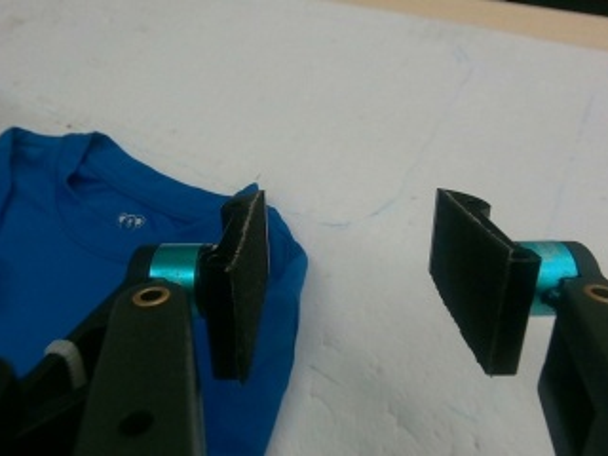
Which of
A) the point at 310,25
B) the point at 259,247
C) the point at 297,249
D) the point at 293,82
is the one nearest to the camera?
the point at 259,247

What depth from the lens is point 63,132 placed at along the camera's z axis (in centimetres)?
28.8

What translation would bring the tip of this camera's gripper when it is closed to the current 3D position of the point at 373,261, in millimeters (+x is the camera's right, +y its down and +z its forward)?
(22, 9, 81)

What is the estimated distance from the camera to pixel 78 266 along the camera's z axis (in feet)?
0.69

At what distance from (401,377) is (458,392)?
0.071ft

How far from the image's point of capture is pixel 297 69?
0.965 feet

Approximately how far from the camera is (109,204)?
23.3cm

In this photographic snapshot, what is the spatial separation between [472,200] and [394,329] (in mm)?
89

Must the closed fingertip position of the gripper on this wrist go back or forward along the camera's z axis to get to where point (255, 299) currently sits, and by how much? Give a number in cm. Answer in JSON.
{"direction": "back", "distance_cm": 1.8}

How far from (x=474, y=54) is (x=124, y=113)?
24.5 cm

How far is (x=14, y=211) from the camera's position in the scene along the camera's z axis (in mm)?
242

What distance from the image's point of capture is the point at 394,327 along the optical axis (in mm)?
174

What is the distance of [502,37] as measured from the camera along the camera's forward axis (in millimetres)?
284

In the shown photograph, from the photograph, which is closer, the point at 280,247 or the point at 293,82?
the point at 280,247

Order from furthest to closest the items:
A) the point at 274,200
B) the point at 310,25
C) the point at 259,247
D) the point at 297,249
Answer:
the point at 310,25
the point at 274,200
the point at 297,249
the point at 259,247

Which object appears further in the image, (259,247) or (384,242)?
(384,242)

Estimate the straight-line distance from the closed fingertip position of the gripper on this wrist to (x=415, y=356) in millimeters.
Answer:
78

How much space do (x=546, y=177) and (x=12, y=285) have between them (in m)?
0.28

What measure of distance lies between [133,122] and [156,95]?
0.03 metres

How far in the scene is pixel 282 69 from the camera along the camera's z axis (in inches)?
11.67

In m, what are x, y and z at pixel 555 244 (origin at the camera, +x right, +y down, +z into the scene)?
(0.051, 0.003, 0.083)

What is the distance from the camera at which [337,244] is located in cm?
20.2

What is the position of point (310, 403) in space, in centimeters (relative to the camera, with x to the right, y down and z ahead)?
(0.3, 6.8, 16.0)

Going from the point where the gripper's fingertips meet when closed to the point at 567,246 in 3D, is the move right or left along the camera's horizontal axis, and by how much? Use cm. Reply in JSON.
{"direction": "right", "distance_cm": 4.3}

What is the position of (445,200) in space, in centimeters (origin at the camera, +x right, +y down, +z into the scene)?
(3.5, -0.7, 10.2)

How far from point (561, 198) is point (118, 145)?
25.6 centimetres

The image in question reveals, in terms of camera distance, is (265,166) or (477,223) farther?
(265,166)
